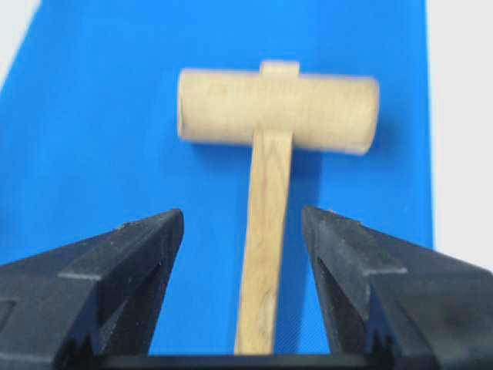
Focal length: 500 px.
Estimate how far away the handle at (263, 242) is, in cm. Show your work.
Physical size ≈ 1.9 cm
Opposite edges: (246, 241), (282, 244)
Size in the image = √((282 - 246)² + (244 - 241)²) = 36 px
Distance = focal length · physical size / size in the image = 500 · 1.9 / 36 = 26.4 cm
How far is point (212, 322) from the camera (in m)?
0.262
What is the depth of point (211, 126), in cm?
28.1
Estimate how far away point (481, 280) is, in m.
0.081
